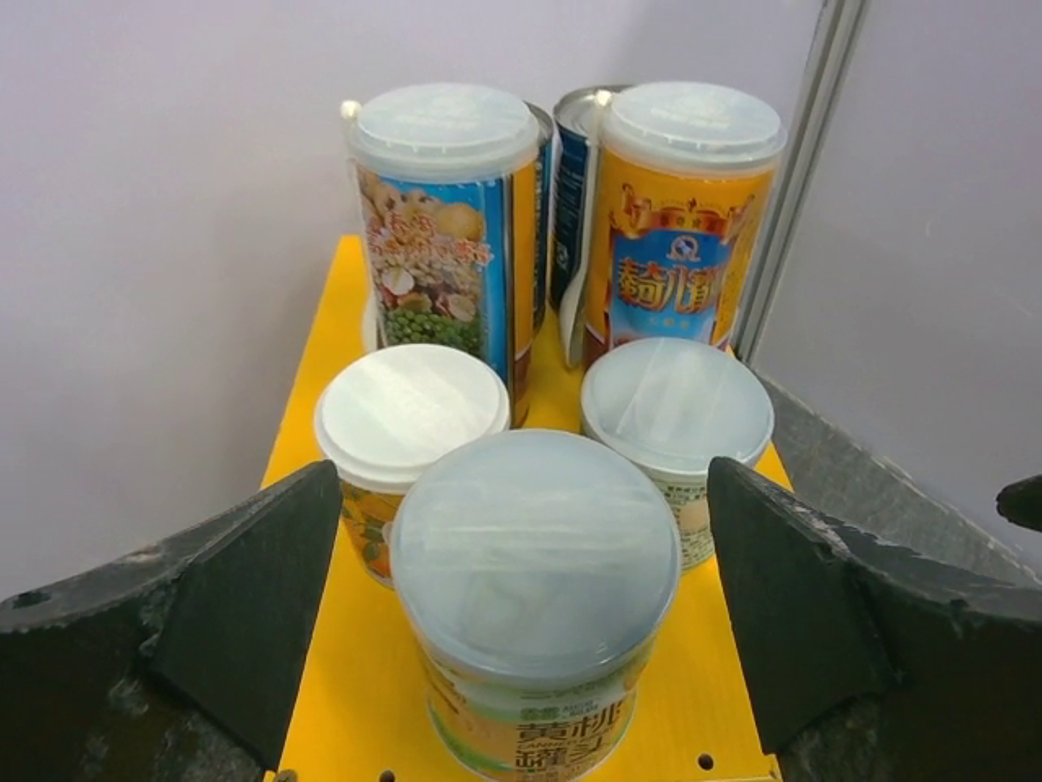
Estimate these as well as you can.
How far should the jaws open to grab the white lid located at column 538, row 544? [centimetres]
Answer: roughly 7.3 cm
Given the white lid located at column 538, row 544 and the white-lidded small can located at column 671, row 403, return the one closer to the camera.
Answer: The white lid, by the look of it.
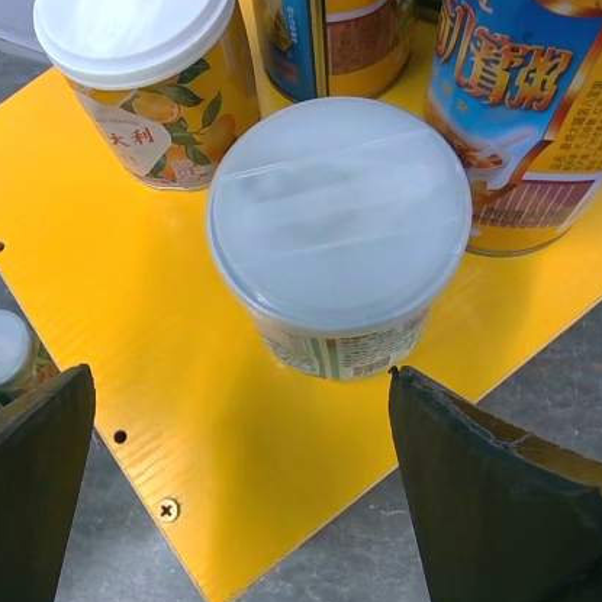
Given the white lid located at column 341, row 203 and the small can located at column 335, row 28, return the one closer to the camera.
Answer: The white lid, by the look of it.
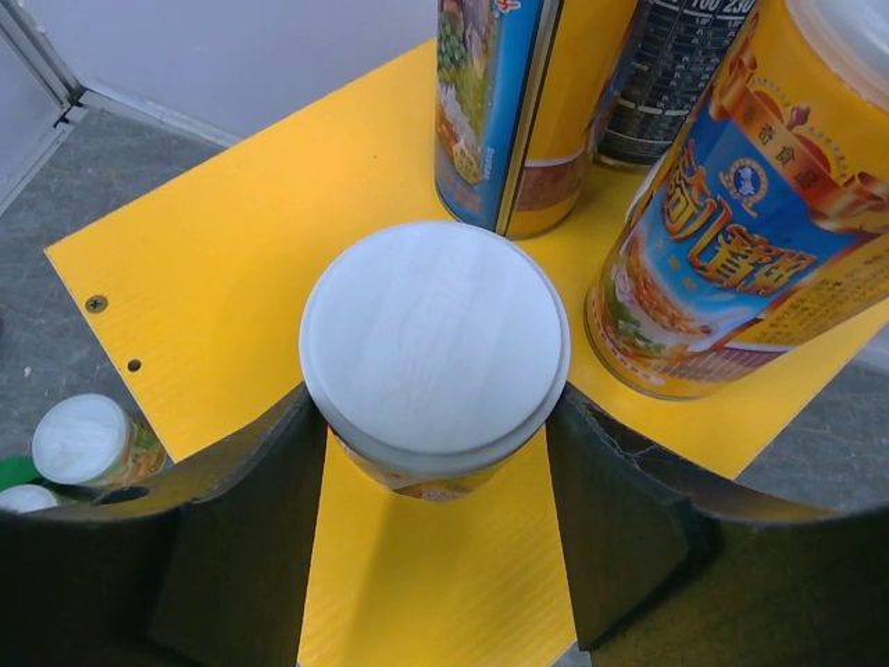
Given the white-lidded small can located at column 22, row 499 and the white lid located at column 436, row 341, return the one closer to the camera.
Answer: The white lid, by the look of it.
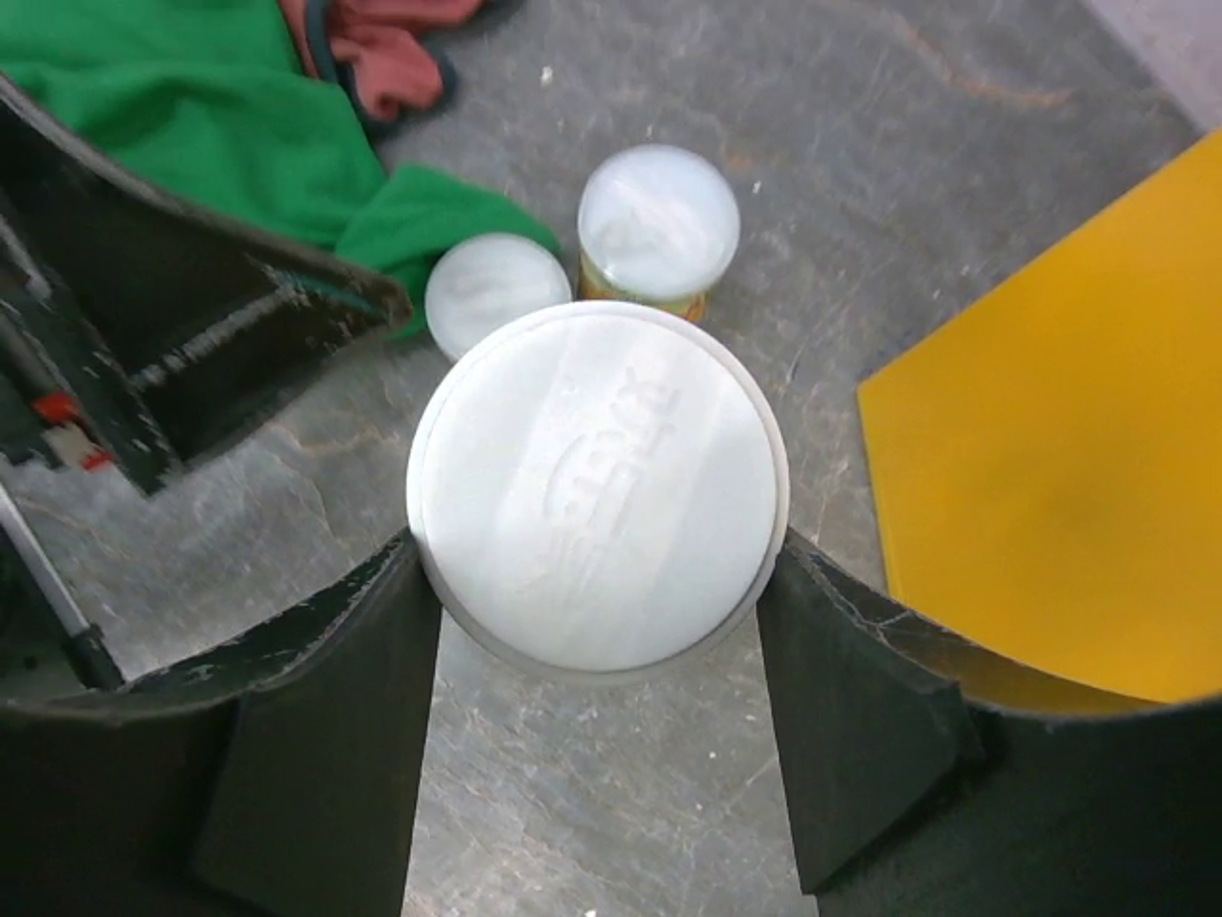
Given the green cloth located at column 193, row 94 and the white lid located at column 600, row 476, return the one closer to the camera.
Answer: The white lid, by the look of it.
